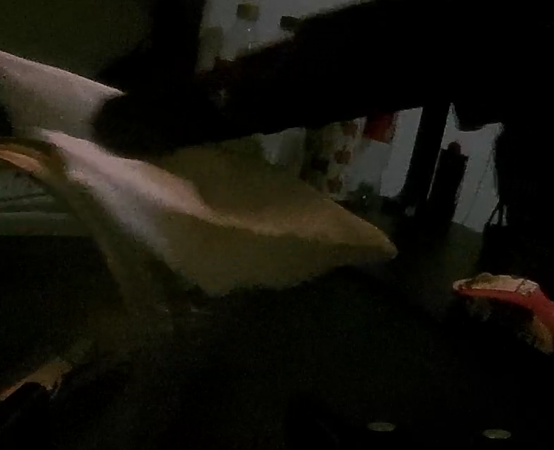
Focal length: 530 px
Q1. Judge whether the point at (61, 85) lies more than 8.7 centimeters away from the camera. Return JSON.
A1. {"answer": true}

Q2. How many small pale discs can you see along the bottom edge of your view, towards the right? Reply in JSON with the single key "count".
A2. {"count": 2}

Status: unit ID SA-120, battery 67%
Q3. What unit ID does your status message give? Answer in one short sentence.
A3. The unit ID is SA-120.

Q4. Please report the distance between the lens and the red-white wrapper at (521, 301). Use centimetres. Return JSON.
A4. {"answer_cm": 35.0}

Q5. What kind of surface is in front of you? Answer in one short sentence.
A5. It is a dark, dimly lit flat surface.

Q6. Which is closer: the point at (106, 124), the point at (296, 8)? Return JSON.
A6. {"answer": "point at (106, 124)"}

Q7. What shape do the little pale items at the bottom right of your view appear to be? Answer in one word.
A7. Oval

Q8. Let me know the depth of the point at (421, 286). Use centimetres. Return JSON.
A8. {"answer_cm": 43.2}

